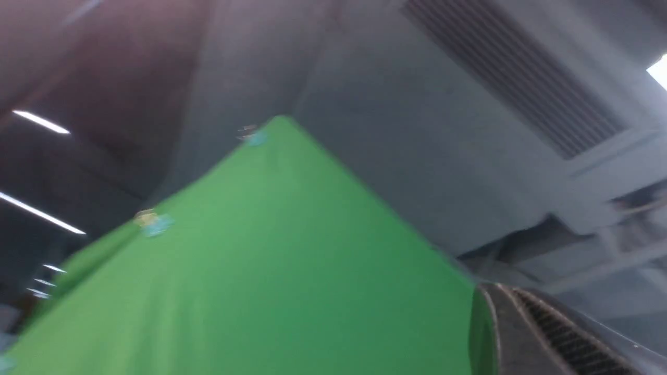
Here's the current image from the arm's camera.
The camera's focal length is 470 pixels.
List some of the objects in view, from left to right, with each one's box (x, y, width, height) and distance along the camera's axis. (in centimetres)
1. green fabric backdrop: [8, 117, 466, 258]; 75.5 cm
2. light blue clip: [143, 215, 31, 22]; 72.9 cm
3. light blue clip: [245, 131, 22, 15]; 89.4 cm
4. white air conditioner: [297, 0, 370, 255]; 164.8 cm

